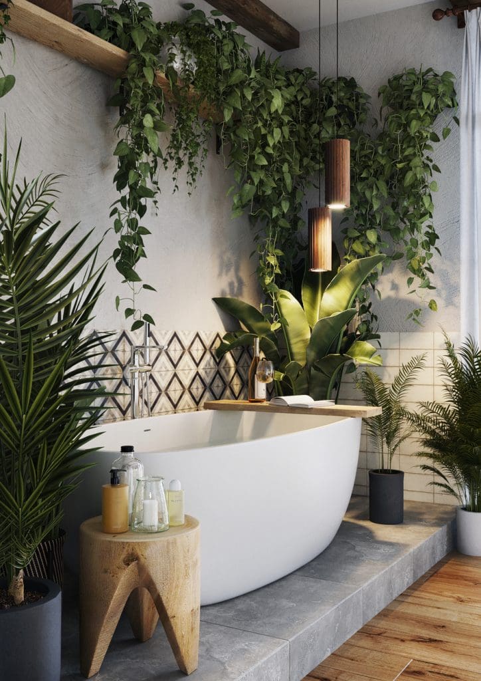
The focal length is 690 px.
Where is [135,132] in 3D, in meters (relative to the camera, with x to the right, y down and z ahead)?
(-0.48, -0.96, 3.21)

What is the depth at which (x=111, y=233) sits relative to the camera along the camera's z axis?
3.50 m

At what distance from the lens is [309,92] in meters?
4.60

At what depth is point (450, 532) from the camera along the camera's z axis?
3.90m

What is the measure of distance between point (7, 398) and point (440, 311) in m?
3.23

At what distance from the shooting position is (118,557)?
201 cm

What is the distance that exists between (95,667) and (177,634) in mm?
262

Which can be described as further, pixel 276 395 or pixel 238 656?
pixel 276 395

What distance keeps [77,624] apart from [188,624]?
0.58 meters

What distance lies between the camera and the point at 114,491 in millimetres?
2094

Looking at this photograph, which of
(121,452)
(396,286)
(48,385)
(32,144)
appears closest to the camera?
(48,385)

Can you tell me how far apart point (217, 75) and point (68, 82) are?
83 cm

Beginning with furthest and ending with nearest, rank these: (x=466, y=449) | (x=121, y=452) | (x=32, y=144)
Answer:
1. (x=466, y=449)
2. (x=32, y=144)
3. (x=121, y=452)

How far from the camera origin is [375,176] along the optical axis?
4445mm

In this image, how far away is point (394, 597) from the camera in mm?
3145

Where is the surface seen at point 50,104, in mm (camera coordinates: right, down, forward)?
(-863, -1071, 3145)

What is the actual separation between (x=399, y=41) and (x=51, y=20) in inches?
102

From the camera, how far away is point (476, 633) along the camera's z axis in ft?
9.23

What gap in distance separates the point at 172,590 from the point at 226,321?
2558 mm

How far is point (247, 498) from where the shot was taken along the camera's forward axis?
259 cm

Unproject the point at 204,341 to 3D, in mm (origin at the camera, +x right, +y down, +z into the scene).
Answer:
(-220, 6, 4207)

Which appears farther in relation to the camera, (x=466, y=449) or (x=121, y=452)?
(x=466, y=449)

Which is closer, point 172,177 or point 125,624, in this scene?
point 125,624
